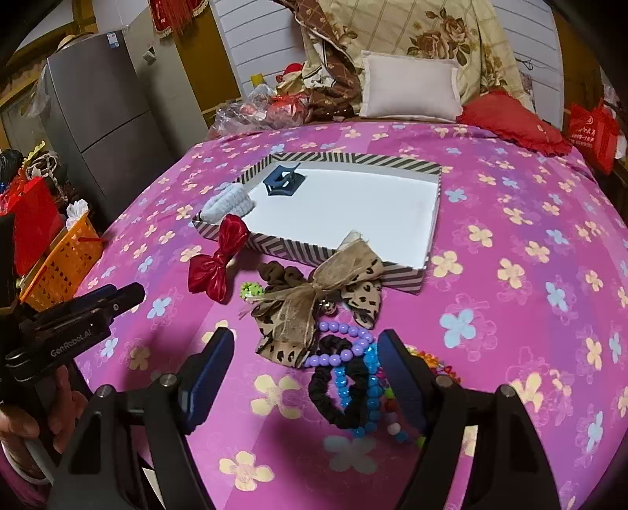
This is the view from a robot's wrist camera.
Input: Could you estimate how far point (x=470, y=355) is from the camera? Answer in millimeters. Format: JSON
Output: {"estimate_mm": 157}
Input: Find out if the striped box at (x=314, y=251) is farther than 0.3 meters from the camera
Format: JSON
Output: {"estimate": false}
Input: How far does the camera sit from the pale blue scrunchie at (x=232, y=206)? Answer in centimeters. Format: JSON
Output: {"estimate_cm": 35.5}
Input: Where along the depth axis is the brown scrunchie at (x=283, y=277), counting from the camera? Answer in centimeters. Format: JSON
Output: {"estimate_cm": 23.7}
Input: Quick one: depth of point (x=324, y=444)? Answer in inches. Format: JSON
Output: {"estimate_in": 5.7}
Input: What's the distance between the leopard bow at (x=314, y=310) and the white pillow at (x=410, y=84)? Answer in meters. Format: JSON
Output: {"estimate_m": 0.952}
